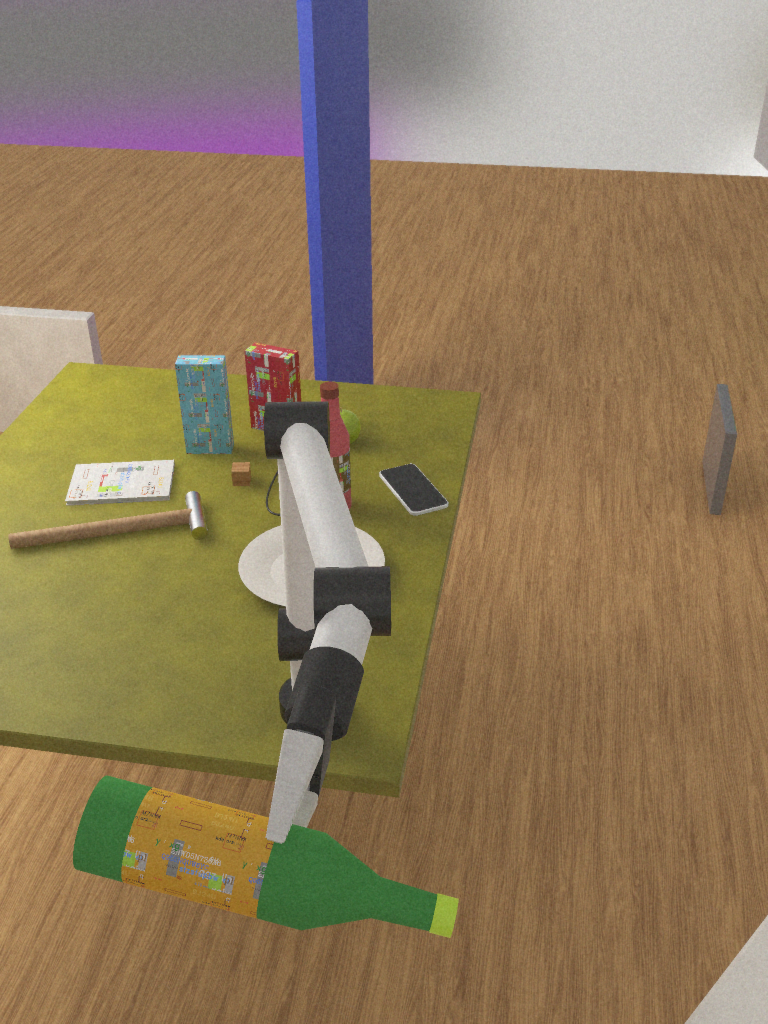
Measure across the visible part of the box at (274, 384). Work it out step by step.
Real span ≈ 10.0 cm
Edge pixels: (248, 387), (299, 382)
Span in pixels = √((299 - 248)² + (387 - 382)²) = 51 px
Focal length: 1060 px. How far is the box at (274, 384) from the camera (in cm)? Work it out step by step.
Depth = focal length · real span / span in pixels = 1060 · 10.0 / 51 = 207.8 cm
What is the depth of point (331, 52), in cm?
261.7
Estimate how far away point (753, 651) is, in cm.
256.3
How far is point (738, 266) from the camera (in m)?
4.613
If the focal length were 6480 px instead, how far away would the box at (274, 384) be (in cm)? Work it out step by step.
Depth = focal length · real span / span in pixels = 6480 · 10.0 / 51 = 1270.6 cm
